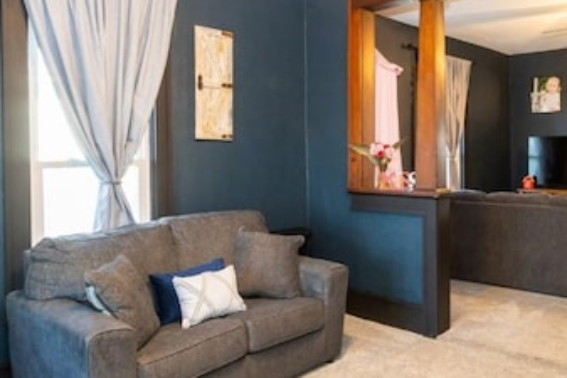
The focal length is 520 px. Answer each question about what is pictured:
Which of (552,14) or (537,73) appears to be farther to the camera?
(537,73)

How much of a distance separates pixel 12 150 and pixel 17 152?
1.0 inches

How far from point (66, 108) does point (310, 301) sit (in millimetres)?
1796

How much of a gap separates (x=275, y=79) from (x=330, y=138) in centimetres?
67

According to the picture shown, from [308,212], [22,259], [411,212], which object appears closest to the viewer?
[22,259]

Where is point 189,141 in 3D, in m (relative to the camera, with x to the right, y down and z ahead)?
(-0.65, -0.35, 3.81)

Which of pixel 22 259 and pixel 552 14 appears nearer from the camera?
pixel 22 259

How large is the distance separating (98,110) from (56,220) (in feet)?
2.35

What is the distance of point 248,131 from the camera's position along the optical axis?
13.6 feet

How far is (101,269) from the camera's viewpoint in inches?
102

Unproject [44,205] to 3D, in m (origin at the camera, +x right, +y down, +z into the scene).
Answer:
(-1.39, 0.09, 3.29)

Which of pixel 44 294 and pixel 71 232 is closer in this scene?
pixel 44 294

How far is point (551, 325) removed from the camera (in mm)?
3703

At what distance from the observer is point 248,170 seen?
164 inches

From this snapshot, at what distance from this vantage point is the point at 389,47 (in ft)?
18.1

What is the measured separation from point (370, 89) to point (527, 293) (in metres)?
2.36

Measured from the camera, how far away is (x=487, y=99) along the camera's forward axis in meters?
7.04

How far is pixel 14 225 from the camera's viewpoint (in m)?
3.10

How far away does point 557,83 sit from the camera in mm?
6956

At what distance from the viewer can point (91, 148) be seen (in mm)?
3254

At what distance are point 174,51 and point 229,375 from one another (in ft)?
7.18

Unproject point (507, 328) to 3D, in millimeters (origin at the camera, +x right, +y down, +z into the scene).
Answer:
(1639, 1018, 3684)

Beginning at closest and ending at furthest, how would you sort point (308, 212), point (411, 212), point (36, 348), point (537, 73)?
point (36, 348) → point (411, 212) → point (308, 212) → point (537, 73)
